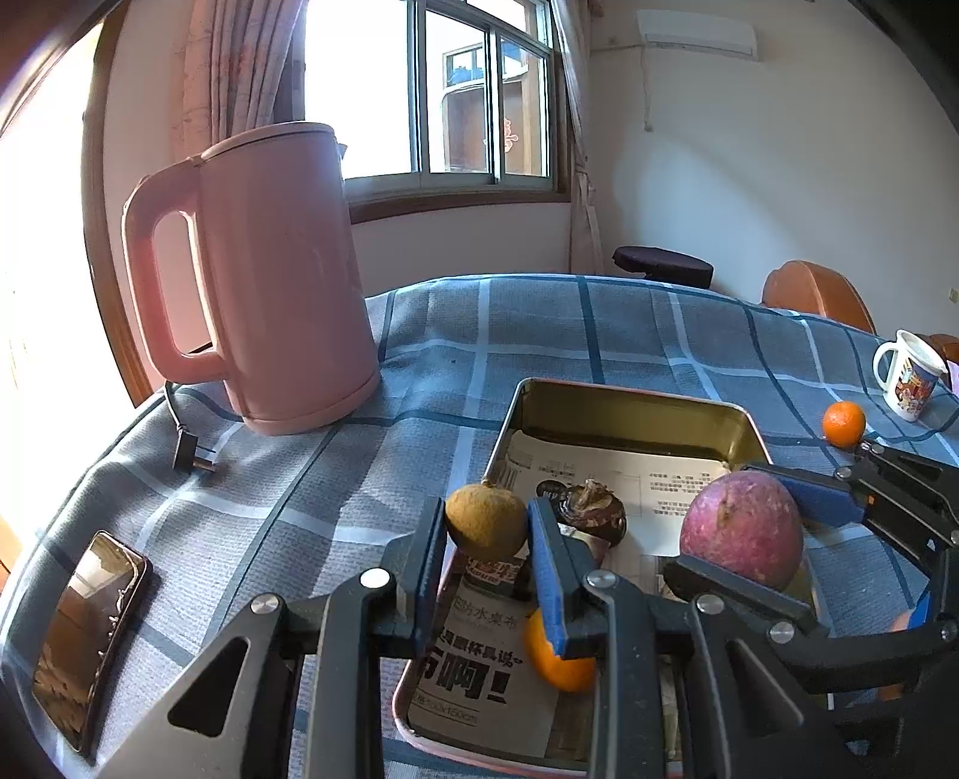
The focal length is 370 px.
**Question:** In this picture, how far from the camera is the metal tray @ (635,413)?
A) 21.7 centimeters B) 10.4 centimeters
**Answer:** A

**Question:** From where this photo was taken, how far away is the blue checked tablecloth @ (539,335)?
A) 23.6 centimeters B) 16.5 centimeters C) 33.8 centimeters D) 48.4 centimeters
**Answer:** C

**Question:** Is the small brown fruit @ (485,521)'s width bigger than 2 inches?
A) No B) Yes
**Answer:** A

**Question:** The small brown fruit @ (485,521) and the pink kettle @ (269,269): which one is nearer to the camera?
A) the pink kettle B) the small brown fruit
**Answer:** B

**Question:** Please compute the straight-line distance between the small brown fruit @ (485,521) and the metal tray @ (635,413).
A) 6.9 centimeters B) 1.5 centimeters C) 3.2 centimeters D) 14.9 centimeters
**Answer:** D

